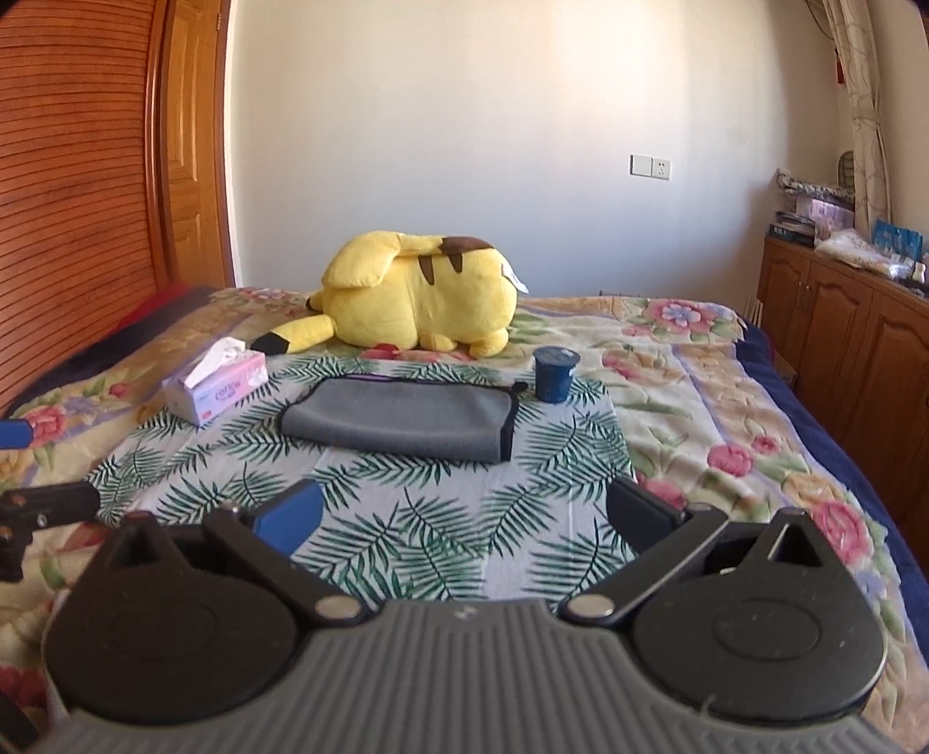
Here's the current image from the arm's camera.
**how wide the dark blue cup near (556, 362) is?**
52 mm.

**The pink tissue box near (243, 375) to the yellow plush toy near (398, 289), how far?**
325 mm.

**How much distance separates the camera from the pink tissue box near (243, 375)?**
574 mm.

**Actual length of the dark blue cup near (556, 362), please.**
81 mm.

**What's the depth to the dark blue cup near (556, 362)?**
575 mm.

